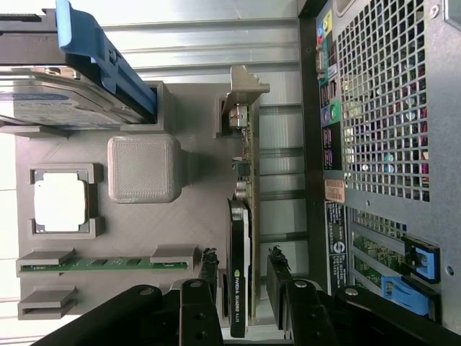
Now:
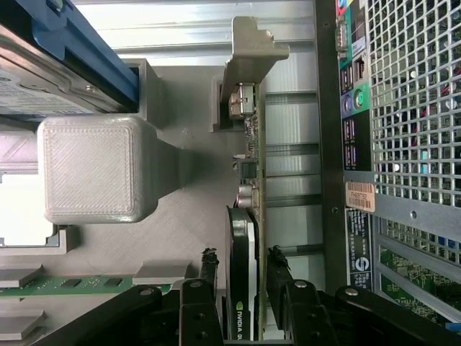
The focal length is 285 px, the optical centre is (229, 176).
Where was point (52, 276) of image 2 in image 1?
[83, 257]
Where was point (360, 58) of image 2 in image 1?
[333, 80]
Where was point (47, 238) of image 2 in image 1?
[79, 225]
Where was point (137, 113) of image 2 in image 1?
[156, 124]
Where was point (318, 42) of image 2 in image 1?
[302, 64]
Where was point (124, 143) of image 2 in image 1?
[163, 152]
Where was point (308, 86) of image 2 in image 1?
[295, 99]
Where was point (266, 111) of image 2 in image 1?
[259, 120]
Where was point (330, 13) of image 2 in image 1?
[312, 40]
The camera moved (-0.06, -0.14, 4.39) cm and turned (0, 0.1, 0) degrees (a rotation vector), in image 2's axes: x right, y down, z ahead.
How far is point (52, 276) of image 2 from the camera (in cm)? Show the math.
In image 1: (83, 257)
Lens distortion: small
With the camera's turn undone = (83, 257) rotated by (0, -0.1, 0) degrees = (82, 257)
Disparity in x = 82 - 52 = 30 px
Pixels from centre = 82 - 229 = -147 px
Depth = (focal length * move right - pixels from centre * move ahead) / disparity = (285 * (-0.06) - (-147) * 4.39) / 30 = (-17.1 - (-645.33)) / 30 = 628.23 / 30 = 20.9 cm
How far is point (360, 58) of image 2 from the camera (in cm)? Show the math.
In image 1: (333, 80)
Lens distortion: small
With the camera's turn undone = (333, 80) rotated by (0, -0.1, 0) degrees = (332, 80)
Disparity in x = 332 - 360 = -28 px
Pixels from centre = 332 - 229 = 103 px
Depth = (focal length * move right - pixels from centre * move ahead) / disparity = (285 * (-0.06) - 103 * 4.39) / (-28) = (-17.1 - 452.17) / (-28) = -469.27 / (-28) = 16.8 cm
